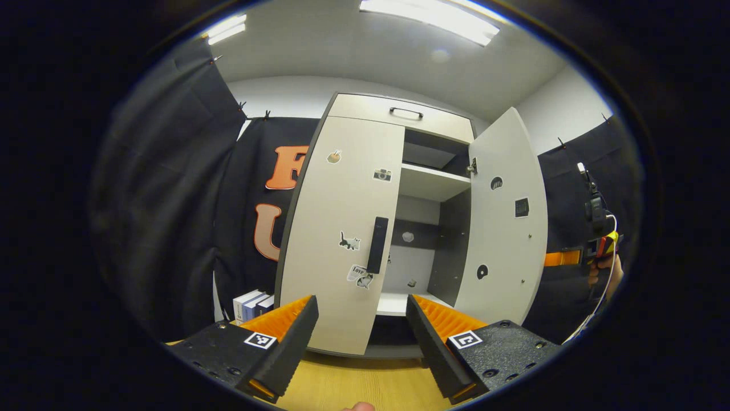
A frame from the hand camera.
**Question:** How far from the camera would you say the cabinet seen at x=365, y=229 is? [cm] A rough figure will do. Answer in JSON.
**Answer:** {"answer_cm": 44}

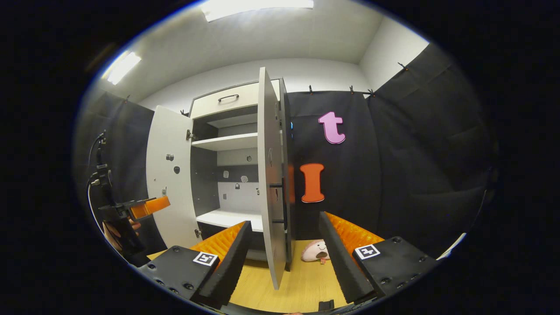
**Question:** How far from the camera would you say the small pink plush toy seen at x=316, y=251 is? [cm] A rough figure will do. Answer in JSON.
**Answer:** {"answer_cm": 75}

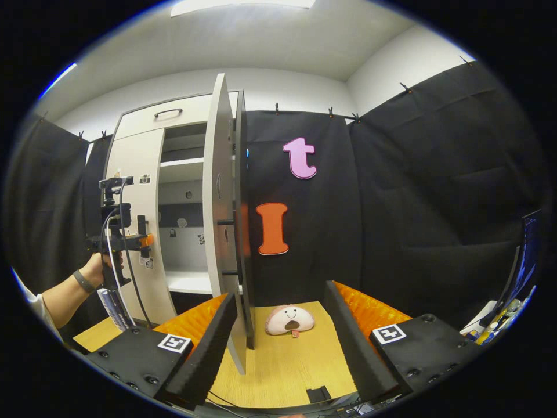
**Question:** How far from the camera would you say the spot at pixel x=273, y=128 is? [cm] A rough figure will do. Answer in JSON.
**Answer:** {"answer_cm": 126}

